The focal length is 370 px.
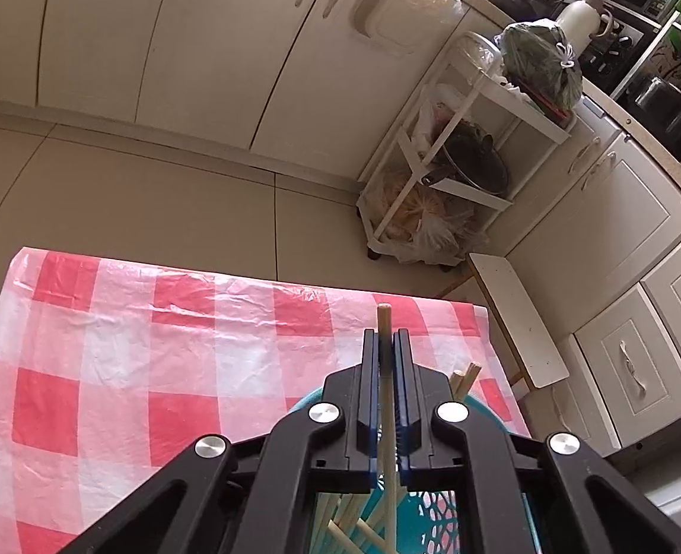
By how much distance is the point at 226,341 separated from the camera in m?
0.288

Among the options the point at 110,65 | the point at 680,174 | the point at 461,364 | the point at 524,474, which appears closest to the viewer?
the point at 524,474

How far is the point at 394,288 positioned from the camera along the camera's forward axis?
3.525ft

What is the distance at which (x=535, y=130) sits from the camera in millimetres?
922

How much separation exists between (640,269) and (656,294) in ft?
0.237

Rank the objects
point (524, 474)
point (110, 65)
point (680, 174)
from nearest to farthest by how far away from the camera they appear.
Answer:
1. point (524, 474)
2. point (680, 174)
3. point (110, 65)

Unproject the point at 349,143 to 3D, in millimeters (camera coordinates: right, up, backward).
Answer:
(23, 398, -1049)

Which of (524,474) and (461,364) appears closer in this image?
(524,474)

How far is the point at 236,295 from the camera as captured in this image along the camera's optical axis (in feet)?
1.045

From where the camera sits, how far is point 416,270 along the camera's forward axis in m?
1.164

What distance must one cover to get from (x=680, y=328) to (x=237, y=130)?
1.233 m

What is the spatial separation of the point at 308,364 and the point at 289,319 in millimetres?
45

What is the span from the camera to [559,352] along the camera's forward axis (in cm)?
80.2

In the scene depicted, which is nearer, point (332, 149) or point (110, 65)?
point (110, 65)

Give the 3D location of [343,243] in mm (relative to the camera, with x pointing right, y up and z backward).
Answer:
(8, 101, -1089)

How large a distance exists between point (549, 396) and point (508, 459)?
93.8 centimetres

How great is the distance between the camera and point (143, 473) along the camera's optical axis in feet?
0.647

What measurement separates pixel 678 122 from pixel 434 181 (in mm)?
807

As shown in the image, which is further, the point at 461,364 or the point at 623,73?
the point at 623,73

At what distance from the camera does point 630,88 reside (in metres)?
0.758

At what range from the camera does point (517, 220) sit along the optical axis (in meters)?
0.990

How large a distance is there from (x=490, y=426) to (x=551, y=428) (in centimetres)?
94.3

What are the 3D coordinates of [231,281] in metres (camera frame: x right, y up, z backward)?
(-0.100, -0.005, -0.325)
